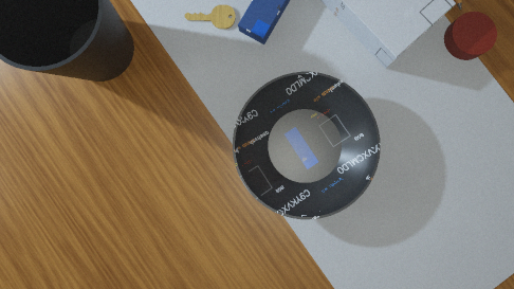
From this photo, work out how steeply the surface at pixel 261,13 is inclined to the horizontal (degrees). 0
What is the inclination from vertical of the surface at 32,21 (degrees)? 7
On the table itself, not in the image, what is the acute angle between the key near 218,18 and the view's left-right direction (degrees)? 2
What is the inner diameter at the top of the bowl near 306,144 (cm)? 12
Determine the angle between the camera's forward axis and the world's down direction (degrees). 4
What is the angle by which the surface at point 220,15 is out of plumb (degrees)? 90
